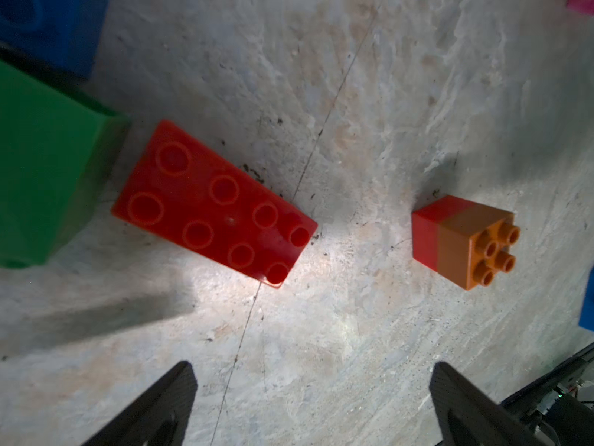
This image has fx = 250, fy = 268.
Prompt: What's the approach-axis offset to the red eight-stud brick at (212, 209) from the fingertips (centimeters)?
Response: 1.9

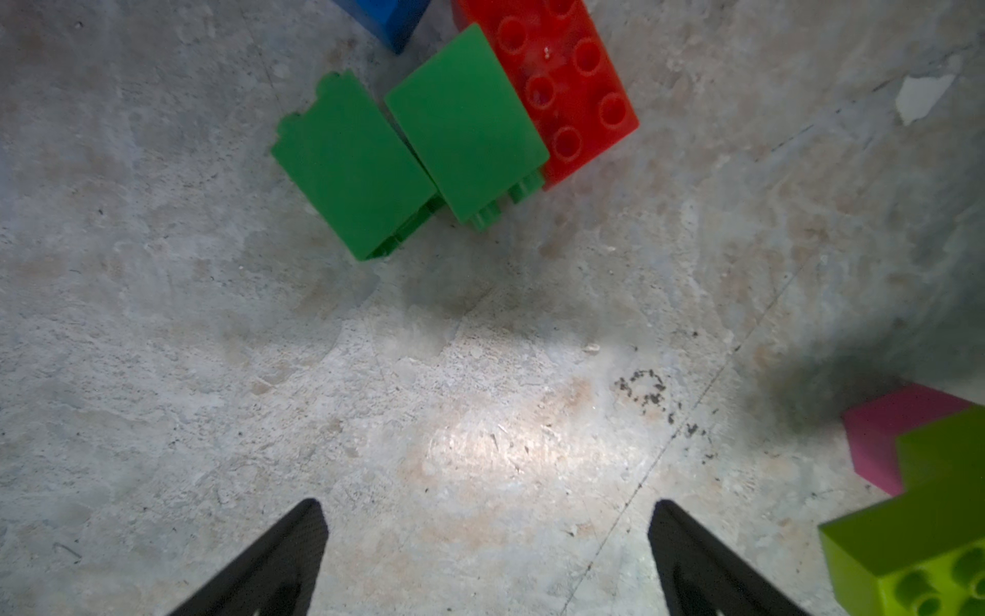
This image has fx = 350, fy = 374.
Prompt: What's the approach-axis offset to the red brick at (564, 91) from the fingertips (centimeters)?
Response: 6.2

